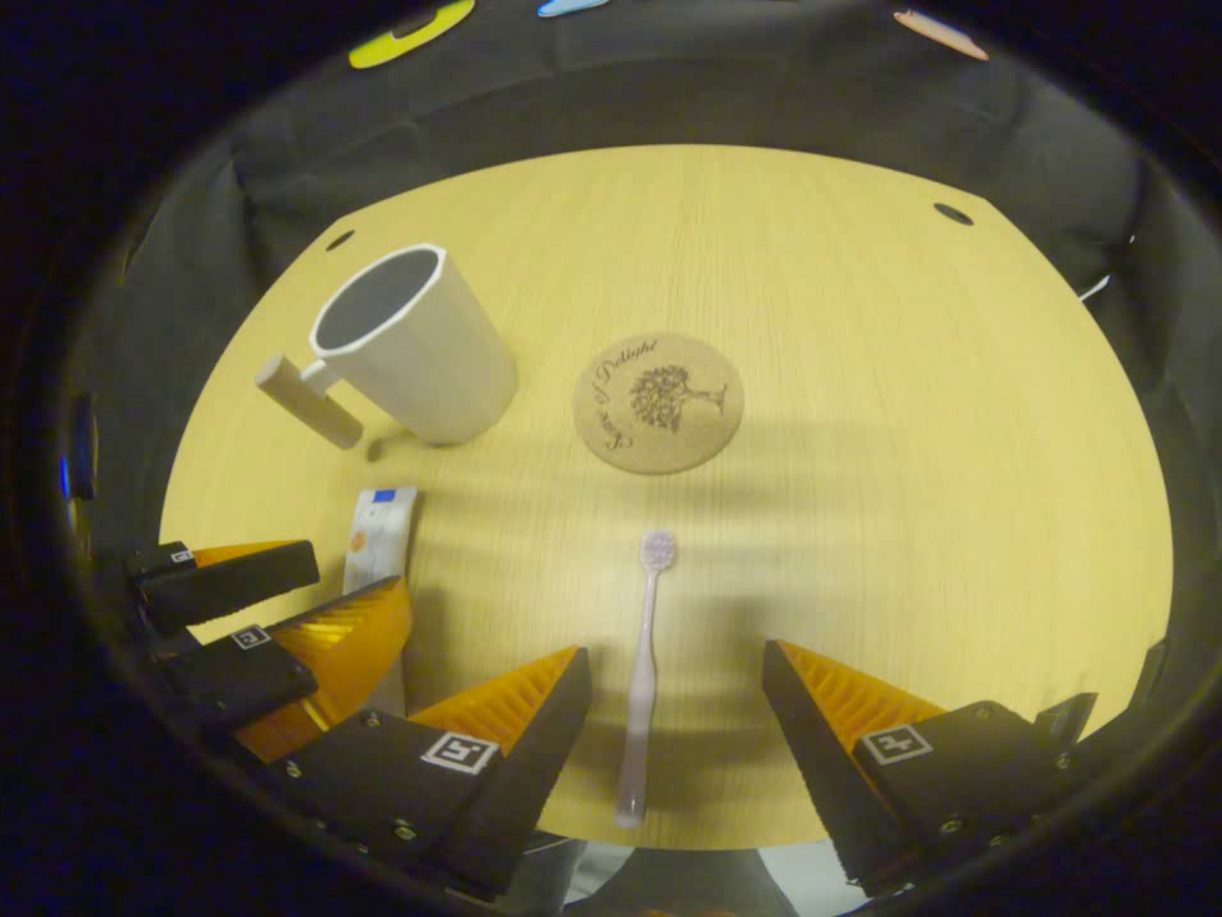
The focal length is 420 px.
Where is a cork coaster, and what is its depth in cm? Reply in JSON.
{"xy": [658, 386], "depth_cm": 20.7}
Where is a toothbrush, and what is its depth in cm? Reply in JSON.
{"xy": [658, 539], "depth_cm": 18.0}
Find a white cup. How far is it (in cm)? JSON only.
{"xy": [404, 335], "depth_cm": 12.4}
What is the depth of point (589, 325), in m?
0.231
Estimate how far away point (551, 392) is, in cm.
21.3
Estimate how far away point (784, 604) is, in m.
0.169
